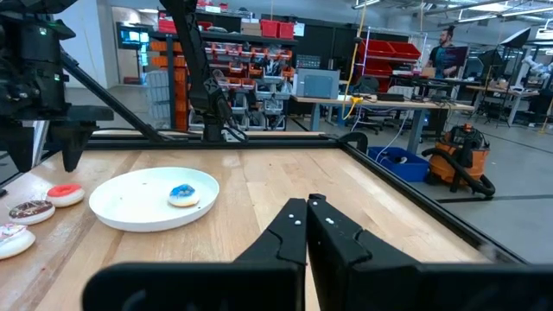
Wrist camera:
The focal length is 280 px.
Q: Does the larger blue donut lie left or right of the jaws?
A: left
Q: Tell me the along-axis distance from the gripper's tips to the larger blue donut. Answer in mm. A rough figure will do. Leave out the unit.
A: 308
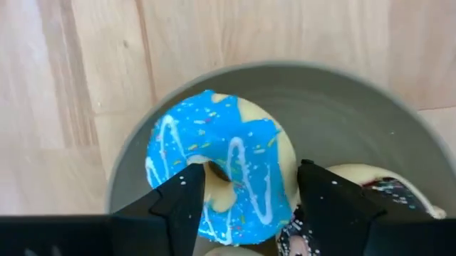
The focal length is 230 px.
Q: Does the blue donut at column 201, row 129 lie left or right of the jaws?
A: left
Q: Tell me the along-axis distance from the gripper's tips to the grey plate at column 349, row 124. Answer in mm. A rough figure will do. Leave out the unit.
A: 26
